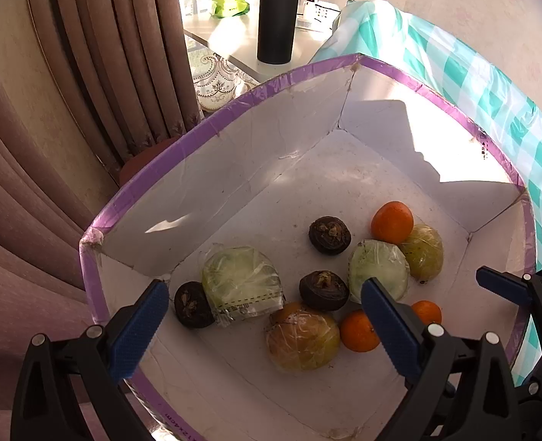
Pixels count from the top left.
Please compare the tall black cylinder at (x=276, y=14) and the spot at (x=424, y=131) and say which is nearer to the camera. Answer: The spot at (x=424, y=131)
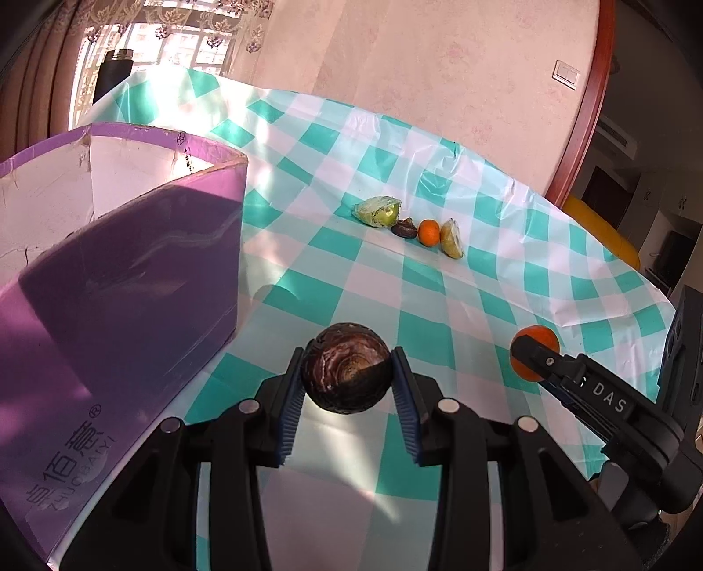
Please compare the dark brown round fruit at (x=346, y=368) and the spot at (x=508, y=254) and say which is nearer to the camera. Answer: The dark brown round fruit at (x=346, y=368)
